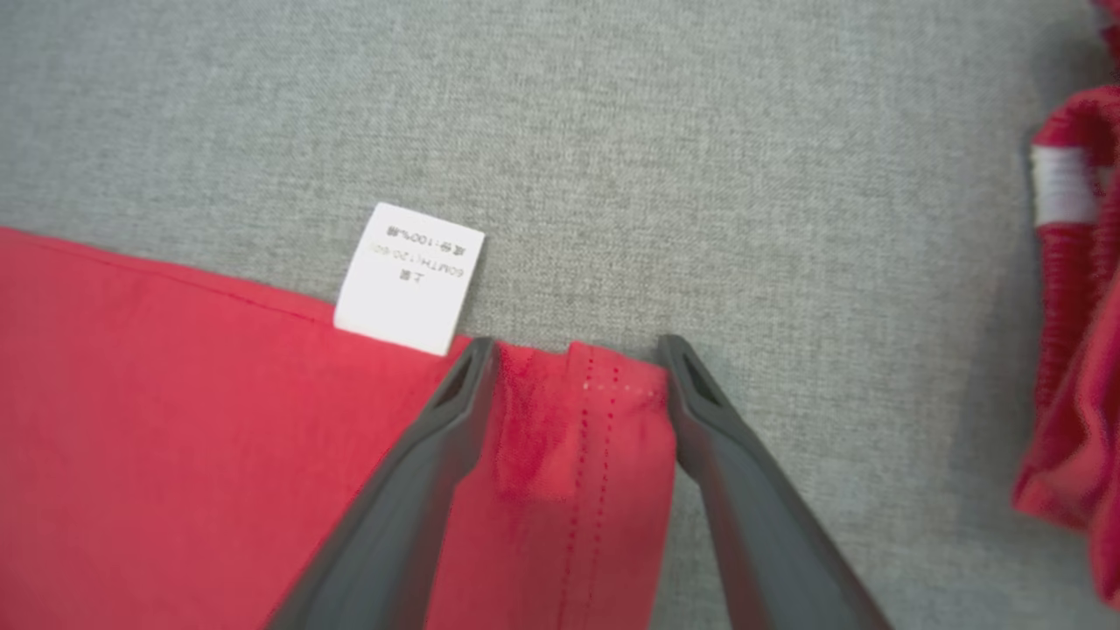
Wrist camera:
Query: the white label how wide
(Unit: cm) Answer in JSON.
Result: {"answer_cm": 2.7}
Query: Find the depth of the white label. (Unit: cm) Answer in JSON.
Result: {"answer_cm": 10.0}
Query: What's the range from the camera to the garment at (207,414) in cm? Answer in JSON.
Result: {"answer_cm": 10.2}
